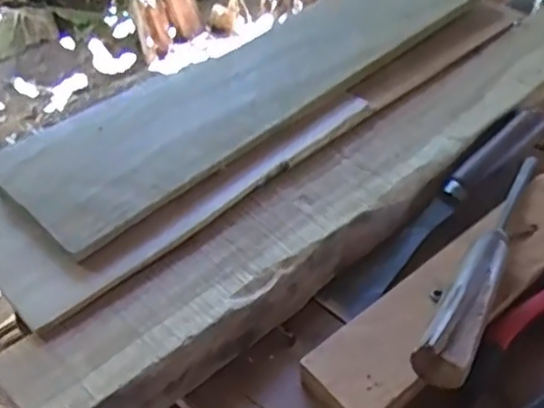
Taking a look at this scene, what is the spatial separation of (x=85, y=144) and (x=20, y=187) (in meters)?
0.06

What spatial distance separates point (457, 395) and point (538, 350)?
66 millimetres

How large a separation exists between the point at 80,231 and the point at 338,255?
0.595 ft

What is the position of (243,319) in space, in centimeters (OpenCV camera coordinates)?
(-1.9, 7.5, 43.5)

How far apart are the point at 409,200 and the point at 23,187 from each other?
28.4 centimetres

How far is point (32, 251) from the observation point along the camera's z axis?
1.498ft

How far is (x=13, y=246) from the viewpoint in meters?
0.46

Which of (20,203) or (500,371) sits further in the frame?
(20,203)

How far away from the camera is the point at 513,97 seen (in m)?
0.58

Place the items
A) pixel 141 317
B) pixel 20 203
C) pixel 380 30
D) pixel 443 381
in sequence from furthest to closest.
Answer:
pixel 380 30, pixel 20 203, pixel 141 317, pixel 443 381

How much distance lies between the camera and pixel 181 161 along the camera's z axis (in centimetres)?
49.8

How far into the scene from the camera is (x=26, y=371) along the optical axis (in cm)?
39.5

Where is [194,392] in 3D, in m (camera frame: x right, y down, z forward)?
(-0.050, 0.120, 0.422)

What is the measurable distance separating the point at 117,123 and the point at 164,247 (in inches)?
5.02

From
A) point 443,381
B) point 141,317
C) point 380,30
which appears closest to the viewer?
point 443,381

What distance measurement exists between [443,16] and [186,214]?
34.6cm

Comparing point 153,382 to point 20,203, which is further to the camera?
point 20,203

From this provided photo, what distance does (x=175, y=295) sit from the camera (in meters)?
0.44

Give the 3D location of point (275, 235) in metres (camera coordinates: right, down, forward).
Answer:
(0.003, 0.022, 0.474)

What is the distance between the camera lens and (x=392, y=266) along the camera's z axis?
0.49 m

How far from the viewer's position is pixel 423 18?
0.65m

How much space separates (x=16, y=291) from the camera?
438 mm
